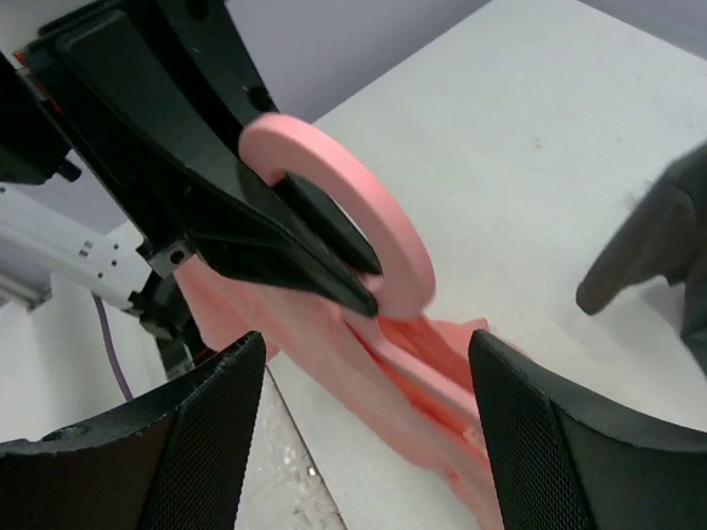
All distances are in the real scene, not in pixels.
As the crow flies, point x=615, y=377 to point x=50, y=242 is 56.8 cm.
The straight-line distance between point x=541, y=235 and point x=186, y=106 is 50.2 cm.
Point x=615, y=377 has a depth from the camera of 46.3 cm.
In the comparison between point x=541, y=235 and point x=575, y=520, the closer to the camera is point x=575, y=520.
The distance from point x=575, y=520 to point x=481, y=314 is 48.5 cm.
